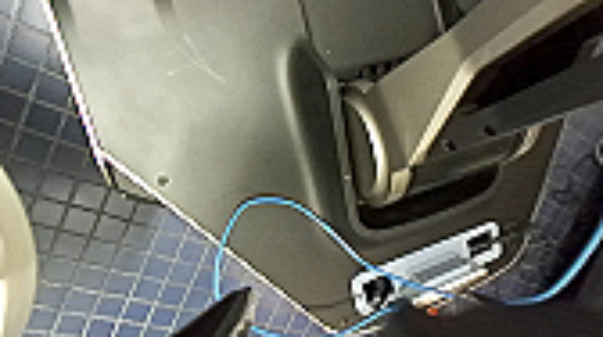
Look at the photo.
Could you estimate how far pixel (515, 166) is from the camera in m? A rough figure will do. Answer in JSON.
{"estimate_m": 0.43}
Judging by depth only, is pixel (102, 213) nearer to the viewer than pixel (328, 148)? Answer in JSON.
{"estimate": false}
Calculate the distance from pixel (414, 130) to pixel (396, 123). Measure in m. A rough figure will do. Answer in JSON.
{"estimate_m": 0.02}
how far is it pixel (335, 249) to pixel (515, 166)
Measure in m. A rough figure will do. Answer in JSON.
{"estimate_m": 0.27}
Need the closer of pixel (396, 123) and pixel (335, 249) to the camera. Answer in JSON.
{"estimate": "pixel (396, 123)"}
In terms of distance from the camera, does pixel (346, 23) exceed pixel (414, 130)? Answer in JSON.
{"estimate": true}
